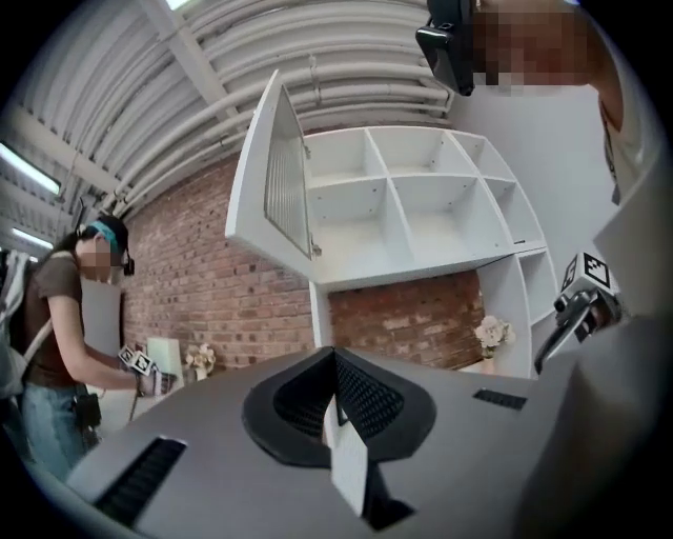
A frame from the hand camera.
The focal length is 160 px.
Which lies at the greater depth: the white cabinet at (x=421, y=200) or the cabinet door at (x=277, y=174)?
I'd go with the white cabinet.

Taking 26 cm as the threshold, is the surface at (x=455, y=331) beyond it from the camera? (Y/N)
Y.

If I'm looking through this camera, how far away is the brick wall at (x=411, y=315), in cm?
Depth: 65.0 cm.

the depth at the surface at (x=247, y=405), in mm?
Estimated at 42 mm.

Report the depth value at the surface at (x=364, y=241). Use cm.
It's roughly 67.3 cm from the lens.

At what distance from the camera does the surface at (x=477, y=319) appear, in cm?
Somewhere near 60.7 cm.

